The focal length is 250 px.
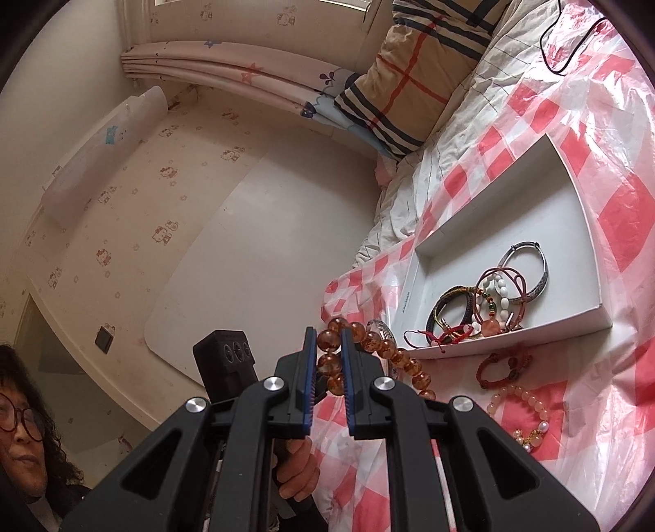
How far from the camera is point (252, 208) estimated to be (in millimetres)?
1025

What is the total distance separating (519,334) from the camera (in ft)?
0.439

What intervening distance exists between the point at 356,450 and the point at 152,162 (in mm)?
1476

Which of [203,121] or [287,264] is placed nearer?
[287,264]

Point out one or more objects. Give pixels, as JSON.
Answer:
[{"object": "red cord bracelet", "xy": [502, 368]}, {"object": "amber bead bracelet", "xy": [385, 348]}, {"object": "pale pink bead bracelet", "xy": [520, 413]}]

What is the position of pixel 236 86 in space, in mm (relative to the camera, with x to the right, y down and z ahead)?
(-446, -904, 900)

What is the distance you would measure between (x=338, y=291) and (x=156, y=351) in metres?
0.708

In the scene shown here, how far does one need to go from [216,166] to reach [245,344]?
110.9 cm

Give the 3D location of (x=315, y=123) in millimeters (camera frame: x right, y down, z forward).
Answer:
(-73, -830, 1206)

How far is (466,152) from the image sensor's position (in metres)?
0.404

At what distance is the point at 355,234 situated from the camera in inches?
42.64

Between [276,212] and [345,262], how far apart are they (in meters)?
0.362

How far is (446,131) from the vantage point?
617 mm

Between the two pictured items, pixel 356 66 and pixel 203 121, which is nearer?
pixel 356 66

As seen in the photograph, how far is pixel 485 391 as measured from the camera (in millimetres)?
163

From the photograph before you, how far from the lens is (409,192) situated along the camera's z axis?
804 millimetres

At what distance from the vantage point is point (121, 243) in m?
0.834

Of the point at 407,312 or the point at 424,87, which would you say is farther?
the point at 424,87
